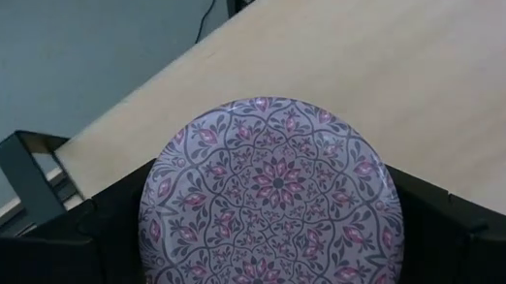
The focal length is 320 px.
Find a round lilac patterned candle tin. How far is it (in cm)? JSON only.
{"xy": [271, 192], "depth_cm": 7.2}
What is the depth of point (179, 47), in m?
1.16
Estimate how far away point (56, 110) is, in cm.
116.3
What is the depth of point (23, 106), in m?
1.18
